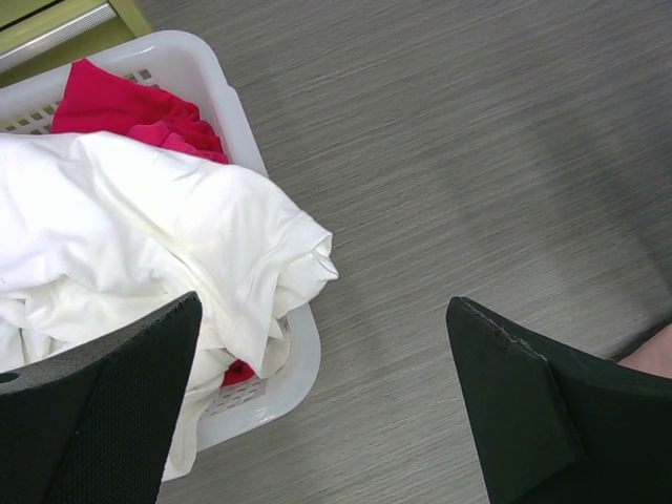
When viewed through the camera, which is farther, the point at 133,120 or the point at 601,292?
the point at 601,292

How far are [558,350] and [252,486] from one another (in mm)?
288

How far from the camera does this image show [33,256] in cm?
19.3

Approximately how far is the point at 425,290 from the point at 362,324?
0.06m

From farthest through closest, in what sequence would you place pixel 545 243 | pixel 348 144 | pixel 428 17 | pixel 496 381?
pixel 428 17 → pixel 348 144 → pixel 545 243 → pixel 496 381

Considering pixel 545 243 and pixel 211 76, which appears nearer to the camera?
pixel 211 76

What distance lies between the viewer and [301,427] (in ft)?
1.03

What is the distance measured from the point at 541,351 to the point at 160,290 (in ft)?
0.64

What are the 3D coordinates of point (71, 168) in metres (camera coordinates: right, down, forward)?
(-0.139, -0.045, 0.215)

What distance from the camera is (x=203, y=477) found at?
31.2cm

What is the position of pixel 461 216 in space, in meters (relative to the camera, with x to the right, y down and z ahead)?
(0.104, -0.031, 0.345)

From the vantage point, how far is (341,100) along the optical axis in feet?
1.23

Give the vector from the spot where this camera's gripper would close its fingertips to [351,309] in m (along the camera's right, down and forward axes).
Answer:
(0.015, 0.026, 0.184)

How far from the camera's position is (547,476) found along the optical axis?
0.276 feet

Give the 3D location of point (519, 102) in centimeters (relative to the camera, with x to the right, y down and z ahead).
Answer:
(16.2, -13.5, 36.5)

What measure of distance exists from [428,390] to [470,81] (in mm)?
272

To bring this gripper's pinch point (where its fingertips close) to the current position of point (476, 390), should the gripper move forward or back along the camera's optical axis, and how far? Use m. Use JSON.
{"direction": "back", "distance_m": 0.026}

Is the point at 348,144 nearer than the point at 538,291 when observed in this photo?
No

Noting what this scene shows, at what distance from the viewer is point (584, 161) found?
349mm

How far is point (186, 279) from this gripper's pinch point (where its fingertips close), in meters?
0.11

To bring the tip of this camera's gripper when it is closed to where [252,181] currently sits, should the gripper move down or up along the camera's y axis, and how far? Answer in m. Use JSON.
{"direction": "up", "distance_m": 0.060}

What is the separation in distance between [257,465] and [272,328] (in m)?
0.14

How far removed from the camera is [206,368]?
0.842 feet

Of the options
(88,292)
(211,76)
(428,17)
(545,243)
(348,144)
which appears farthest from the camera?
(428,17)

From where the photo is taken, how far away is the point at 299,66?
1.266 feet

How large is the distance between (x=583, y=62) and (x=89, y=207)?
0.41m

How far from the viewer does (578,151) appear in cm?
35.1
